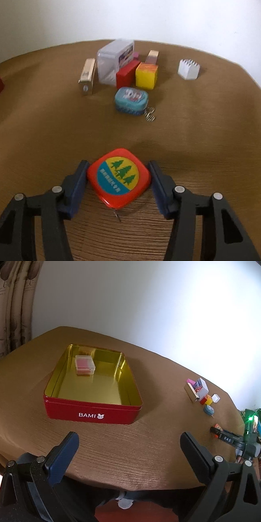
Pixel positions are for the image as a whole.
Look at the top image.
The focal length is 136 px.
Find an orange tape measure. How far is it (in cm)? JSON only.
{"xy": [119, 176], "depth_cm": 9.8}
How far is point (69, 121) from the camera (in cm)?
17.4
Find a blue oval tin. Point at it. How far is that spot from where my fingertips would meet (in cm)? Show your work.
Where the fingertips would meet: at (121, 162), depth ≈ 12.9 cm
Blue oval tin: at (132, 100), depth ≈ 16.6 cm
Ahead = object depth − fingertip depth = 16.6 − 12.9 = 3.7 cm
Right of the fingertips ≈ 1.4 cm
Down from the fingertips ≈ -6.7 cm
Total distance = √(ahead² + right² + down²) = √(3.7² + 1.4² + (-6.7)²) = 7.8 cm
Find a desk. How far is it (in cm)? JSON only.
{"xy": [197, 128], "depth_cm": 15.6}
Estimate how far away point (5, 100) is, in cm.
22.8
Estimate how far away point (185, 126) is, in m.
0.160
